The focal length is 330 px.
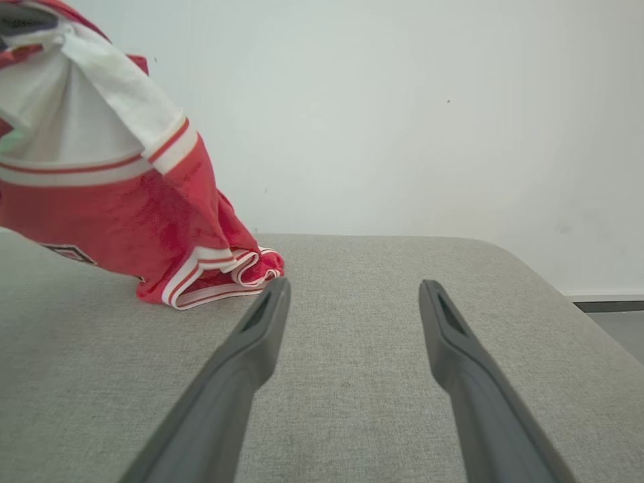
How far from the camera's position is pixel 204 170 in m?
0.23

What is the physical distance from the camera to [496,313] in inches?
13.04

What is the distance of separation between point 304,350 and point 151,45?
0.64 metres

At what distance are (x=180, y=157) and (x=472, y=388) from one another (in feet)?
0.69

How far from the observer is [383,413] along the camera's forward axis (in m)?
0.22

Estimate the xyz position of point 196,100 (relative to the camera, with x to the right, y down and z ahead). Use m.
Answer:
(-0.241, -0.272, 0.659)

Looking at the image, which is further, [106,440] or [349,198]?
[349,198]

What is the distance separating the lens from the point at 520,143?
0.67 metres

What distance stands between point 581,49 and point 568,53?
1.12 inches

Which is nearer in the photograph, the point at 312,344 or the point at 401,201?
the point at 312,344

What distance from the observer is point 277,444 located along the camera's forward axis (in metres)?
0.20

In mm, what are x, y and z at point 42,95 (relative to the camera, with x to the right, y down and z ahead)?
(-153, -80, 190)

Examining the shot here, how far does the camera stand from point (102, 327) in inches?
11.86

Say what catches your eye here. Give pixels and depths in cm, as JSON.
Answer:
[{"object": "garment", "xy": [132, 208], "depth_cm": 25.2}]

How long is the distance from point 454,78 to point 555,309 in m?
0.49

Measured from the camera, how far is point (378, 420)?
0.716ft

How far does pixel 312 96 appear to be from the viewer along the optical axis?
649mm

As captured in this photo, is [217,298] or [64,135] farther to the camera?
[217,298]
